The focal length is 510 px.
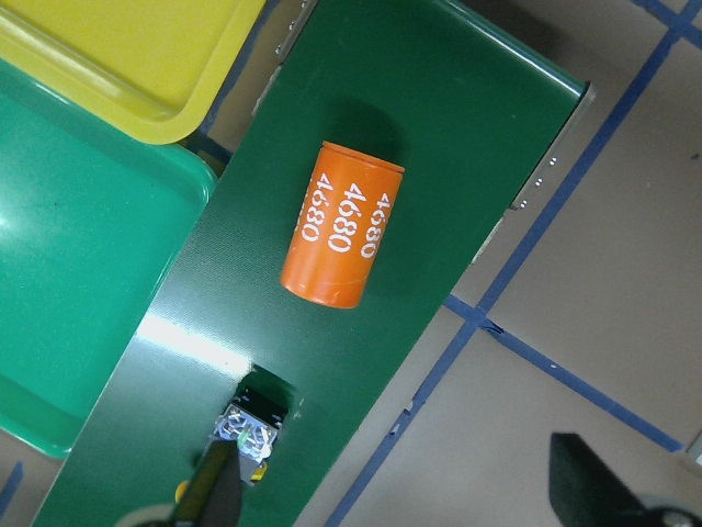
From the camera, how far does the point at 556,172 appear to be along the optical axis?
35.3 centimetres

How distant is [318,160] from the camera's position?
269mm

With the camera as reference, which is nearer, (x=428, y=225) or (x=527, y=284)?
(x=428, y=225)

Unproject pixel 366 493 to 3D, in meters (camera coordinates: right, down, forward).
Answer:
(0.011, 0.180, 0.400)

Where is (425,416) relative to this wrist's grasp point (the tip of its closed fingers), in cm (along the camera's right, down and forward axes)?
(4.3, 5.8, 22.7)

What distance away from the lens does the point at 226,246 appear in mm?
303

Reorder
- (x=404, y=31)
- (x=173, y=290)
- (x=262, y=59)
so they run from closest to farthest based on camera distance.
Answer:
1. (x=404, y=31)
2. (x=173, y=290)
3. (x=262, y=59)

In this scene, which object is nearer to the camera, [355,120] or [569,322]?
[355,120]

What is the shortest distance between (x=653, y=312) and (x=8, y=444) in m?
0.510

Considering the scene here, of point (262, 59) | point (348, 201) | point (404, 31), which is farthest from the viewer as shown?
point (262, 59)

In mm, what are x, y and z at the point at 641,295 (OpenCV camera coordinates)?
(206, 23, 365)

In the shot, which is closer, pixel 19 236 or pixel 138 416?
pixel 138 416

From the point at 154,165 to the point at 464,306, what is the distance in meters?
0.245

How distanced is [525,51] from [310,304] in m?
0.186

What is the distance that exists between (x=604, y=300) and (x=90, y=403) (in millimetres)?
395

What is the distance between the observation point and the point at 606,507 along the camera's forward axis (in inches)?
4.42

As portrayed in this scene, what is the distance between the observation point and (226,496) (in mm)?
131

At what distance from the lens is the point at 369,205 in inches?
10.22

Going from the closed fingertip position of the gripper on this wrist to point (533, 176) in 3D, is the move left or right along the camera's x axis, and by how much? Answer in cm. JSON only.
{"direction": "right", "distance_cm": 8.9}

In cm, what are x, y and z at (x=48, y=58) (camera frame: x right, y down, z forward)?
(-20.0, -13.4, 33.3)

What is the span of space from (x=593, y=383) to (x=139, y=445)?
1.051ft

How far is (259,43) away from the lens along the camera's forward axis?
34.8 cm

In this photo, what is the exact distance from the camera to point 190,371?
0.318 meters

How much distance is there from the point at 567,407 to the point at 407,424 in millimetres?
120

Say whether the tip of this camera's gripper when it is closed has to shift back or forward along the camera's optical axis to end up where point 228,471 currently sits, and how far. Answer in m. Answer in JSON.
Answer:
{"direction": "back", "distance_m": 0.027}

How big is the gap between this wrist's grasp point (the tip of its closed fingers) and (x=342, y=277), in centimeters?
11.9

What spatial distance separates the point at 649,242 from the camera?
35.8cm
